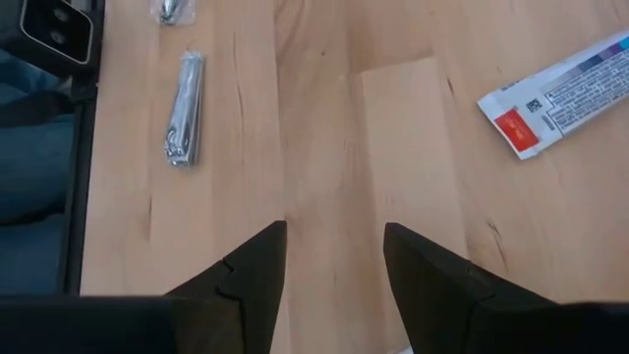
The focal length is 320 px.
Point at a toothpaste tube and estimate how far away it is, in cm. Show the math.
Location: (541, 107)
Edge pixels: (552, 65), (581, 124)
Size in pixels = √((581 − 552)² + (124 − 65)²) = 66 px
Physical size ≈ 2.9 cm
Distance from the camera = focal length × physical size / size in pixels = 320 × 2.9 / 66 = 14.1 cm
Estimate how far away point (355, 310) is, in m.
0.159
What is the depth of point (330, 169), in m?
0.178
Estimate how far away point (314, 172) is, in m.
0.180
